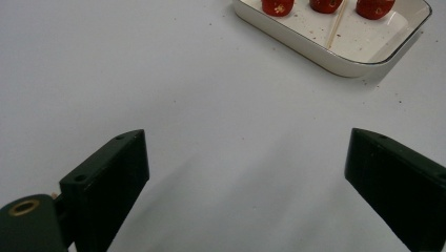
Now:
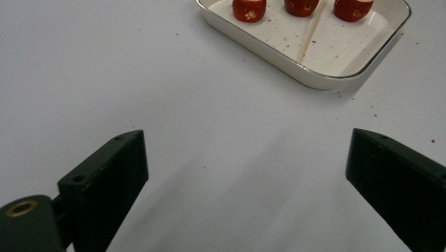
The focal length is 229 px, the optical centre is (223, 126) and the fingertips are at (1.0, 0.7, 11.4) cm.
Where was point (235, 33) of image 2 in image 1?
[266, 23]
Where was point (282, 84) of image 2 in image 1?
[310, 71]
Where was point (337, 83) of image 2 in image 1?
[364, 70]
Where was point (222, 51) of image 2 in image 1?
[253, 41]
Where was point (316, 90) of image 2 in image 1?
[343, 78]
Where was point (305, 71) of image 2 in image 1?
[335, 58]
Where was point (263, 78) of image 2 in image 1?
[292, 65]
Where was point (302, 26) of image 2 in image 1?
[327, 21]
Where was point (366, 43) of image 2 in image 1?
[388, 39]
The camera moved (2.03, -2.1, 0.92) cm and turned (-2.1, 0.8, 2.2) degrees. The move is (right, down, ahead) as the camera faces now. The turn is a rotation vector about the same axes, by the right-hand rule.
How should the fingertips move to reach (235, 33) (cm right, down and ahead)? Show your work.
In image 1: (266, 23)
Lens distortion: small
With the camera's turn undone = (266, 23) rotated by (2.1, -0.8, -2.2) degrees = (259, 11)
Disparity in x = 259 - 235 = 24 px
Pixels from centre = 259 - 223 = 36 px
Depth = (focal length · move right - pixels from centre · move ahead) / disparity = (229 · 2.03 - 36 · 0.92) / 24 = (464.87 - 33.12) / 24 = 431.75 / 24 = 18.0 cm
Right of the camera = (x - centre x) · depth / focal length = (235 - 223) · 18.0 / 229 = 0.9 cm
Down from the camera = (y - centre y) · depth / focal length = (33 - 126) · 18.0 / 229 = -7.3 cm
From the fingertips = (right, down, depth) - fingertips = (0.9, -7.3, 18.0) - (1.0, 0.7, 11.4) = (-0.1, -8.0, 6.6) cm
If I closed now, would that point be between the fingertips? no
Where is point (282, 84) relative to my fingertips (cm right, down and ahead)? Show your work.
In image 1: (310, 71)
Lens distortion: small
With the camera's turn undone = (310, 71) rotated by (2.1, -0.8, -2.2) degrees = (305, 59)
Disparity in y = 59 - 84 = -25 px
Pixels from centre = 59 - 126 = -67 px
Depth = (focal length · move down - pixels from centre · move ahead) / disparity = (229 · (-2.1) - (-67) · 0.92) / (-25) = (-480.9 - (-61.64)) / (-25) = -419.26 / (-25) = 16.8 cm
Right of the camera = (x - centre x) · depth / focal length = (282 - 223) · 16.8 / 229 = 4.3 cm
Down from the camera = (y - centre y) · depth / focal length = (84 - 126) · 16.8 / 229 = -3.1 cm
From the fingertips = (right, down, depth) - fingertips = (4.3, -3.1, 16.8) - (1.0, 0.7, 11.4) = (3.3, -3.8, 5.4) cm
If I closed now, would that point be between the fingertips? no
